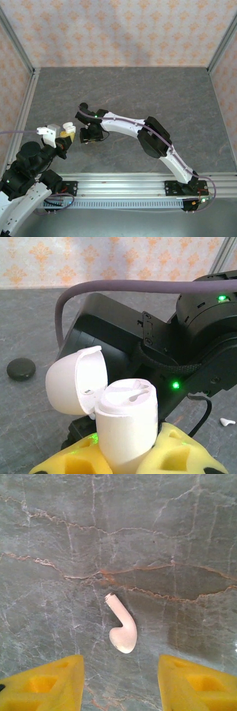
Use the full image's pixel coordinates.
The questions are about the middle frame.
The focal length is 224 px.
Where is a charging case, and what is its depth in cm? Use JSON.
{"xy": [126, 416], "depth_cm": 6.6}
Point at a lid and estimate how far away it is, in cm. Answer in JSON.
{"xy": [74, 379], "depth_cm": 6.8}
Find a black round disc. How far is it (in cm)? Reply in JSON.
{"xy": [21, 369], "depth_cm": 40.3}
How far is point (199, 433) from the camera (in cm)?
40.4
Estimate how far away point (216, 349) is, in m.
0.144
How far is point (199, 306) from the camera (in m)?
0.163
